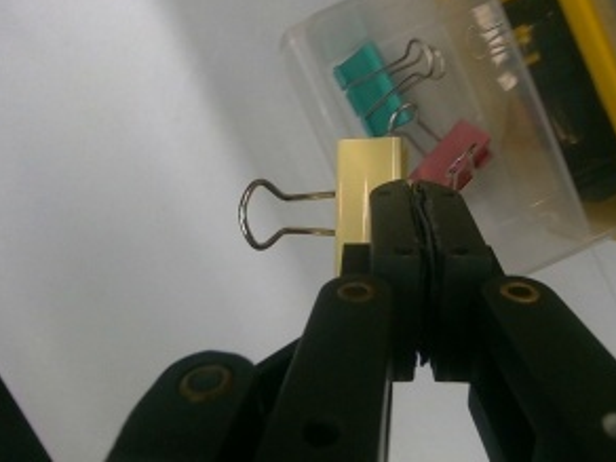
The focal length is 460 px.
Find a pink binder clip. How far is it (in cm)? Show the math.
Position in the image: (460, 155)
Edge pixels: (437, 146), (471, 178)
Apparent size = √((471 − 437)² + (178 − 146)²) = 47 px
True size ≈ 2.4 cm
Distance from the camera = focal length × true size / apparent size = 460 × 2.4 / 47 = 23.5 cm
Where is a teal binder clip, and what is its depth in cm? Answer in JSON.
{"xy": [363, 74], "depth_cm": 22.4}
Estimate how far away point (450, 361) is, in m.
0.085
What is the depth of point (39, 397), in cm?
26.9
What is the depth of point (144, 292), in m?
0.267
